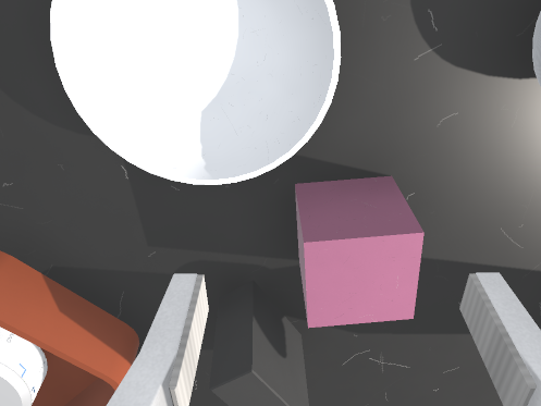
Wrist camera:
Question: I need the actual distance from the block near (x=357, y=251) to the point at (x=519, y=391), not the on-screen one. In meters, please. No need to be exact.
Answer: 0.12

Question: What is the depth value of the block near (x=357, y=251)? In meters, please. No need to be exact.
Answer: 0.21

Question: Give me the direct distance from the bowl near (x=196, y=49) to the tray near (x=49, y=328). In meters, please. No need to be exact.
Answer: 0.19

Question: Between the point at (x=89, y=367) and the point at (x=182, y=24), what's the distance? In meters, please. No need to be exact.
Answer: 0.21

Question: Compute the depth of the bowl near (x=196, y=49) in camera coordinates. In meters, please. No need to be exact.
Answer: 0.22

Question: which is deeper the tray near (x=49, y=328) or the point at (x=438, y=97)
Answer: tray near (x=49, y=328)

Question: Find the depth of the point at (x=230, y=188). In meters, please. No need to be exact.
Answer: 0.26

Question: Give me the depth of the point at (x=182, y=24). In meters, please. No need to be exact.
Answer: 0.21

